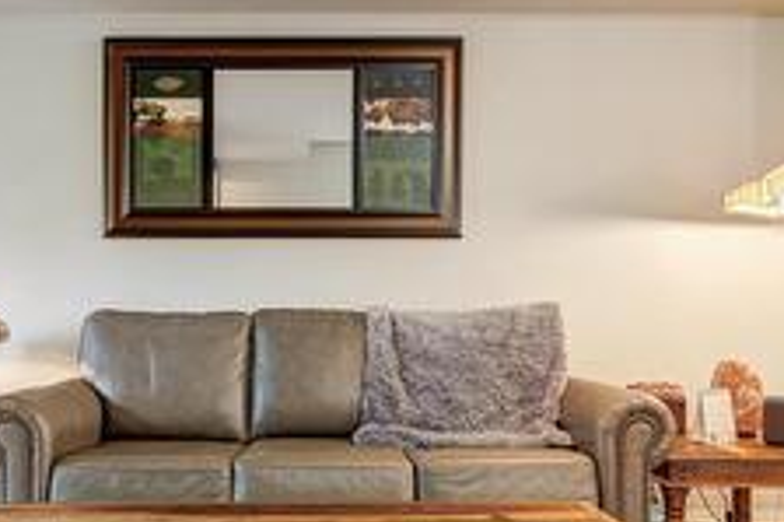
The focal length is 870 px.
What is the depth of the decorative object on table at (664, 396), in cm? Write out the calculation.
Endpoints: (631, 382), (685, 434)
True size ≈ 28.4 cm
Size in the image = √((685 − 631)² + (434 − 382)²) = 75 px
Depth = focal length × true size / size in the image = 870 × 28.4 / 75 = 329.4 cm
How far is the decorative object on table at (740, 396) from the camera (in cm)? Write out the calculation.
Endpoints: (717, 362), (757, 436)
True size ≈ 33.1 cm
Size in the image = √((757 − 717)² + (436 − 362)²) = 84 px
Depth = focal length × true size / size in the image = 870 × 33.1 / 84 = 342.8 cm
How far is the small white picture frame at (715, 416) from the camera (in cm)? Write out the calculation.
Endpoints: (714, 388), (718, 444)
True size ≈ 21.0 cm
Size in the image = √((718 − 714)² + (444 − 388)²) = 56 px
Depth = focal length × true size / size in the image = 870 × 21.0 / 56 = 326.2 cm
